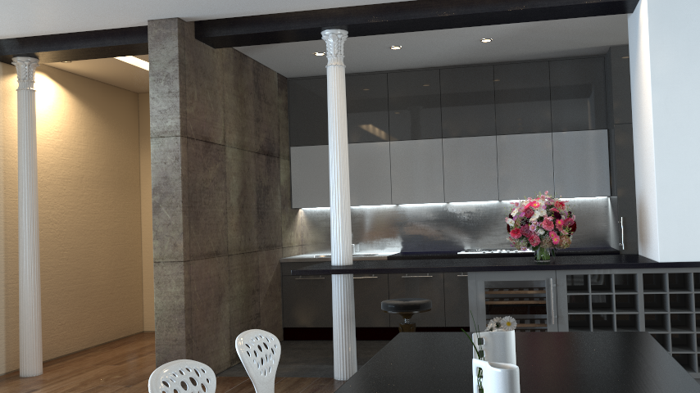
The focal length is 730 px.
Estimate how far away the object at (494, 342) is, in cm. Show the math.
Opposite edges: (496, 316), (496, 362)
Real size ≈ 15.6 cm
Size in pixels = 362 − 316 = 46 px
Depth = focal length × real size / size in pixels = 730 × 15.6 / 46 = 247.6 cm
